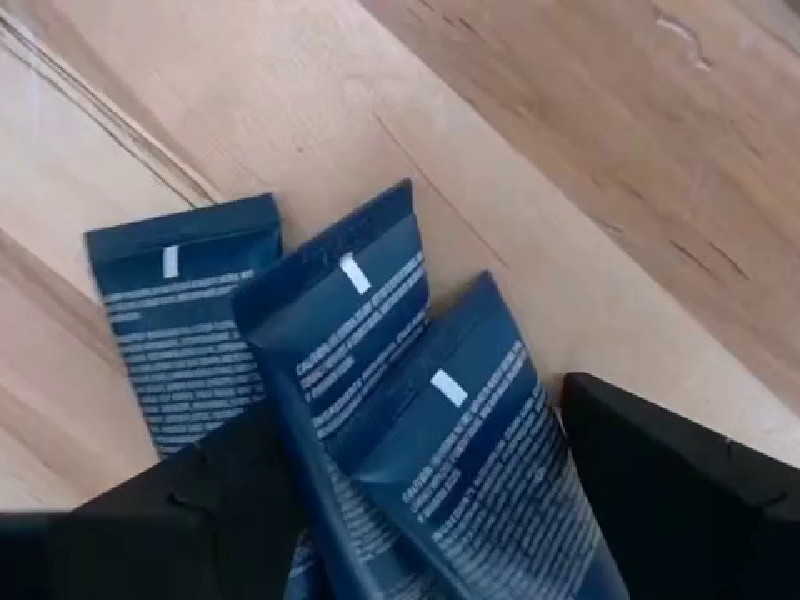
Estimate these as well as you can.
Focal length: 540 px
**Question:** To line the dark blue packet located at (174,260) up vertically with the dark blue squeeze tube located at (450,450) in the picture, must the dark blue packet located at (174,260) slide to the right?
**Answer:** yes

**Question:** Along the camera's left-right direction, which way would the dark blue squeeze tube have to move to get farther from the dark blue packet located at (174,260): left or right?
**Answer:** right

